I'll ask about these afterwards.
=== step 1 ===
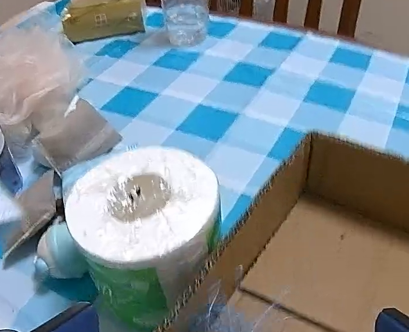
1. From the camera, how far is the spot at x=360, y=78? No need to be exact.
Estimated at 547 mm.
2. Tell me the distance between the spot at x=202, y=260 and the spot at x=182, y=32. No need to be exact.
My estimate is 440 mm.
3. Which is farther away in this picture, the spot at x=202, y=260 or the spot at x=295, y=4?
The spot at x=295, y=4 sits farther back.
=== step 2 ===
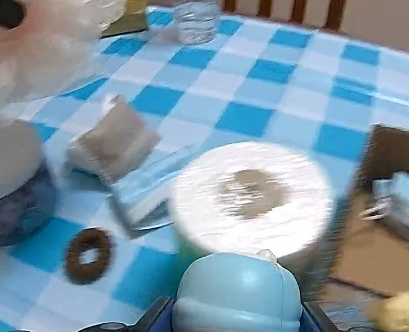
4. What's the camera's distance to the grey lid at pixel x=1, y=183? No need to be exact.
Somewhere near 322 mm.
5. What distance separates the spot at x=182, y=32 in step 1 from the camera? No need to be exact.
About 622 mm from the camera.
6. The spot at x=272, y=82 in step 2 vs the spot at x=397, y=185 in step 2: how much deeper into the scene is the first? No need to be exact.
208 mm.
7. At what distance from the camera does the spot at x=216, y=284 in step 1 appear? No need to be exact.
Somewhere near 275 mm.
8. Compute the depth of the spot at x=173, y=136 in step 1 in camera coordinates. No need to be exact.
Estimated at 479 mm.
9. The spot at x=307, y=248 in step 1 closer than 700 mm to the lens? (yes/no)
yes
